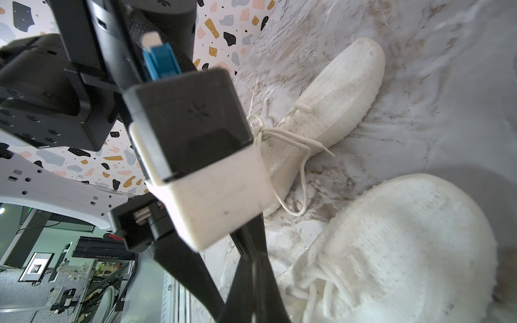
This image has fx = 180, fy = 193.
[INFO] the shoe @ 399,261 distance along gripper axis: 0.5 in
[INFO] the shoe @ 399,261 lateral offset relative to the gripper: 3.6 in to the right
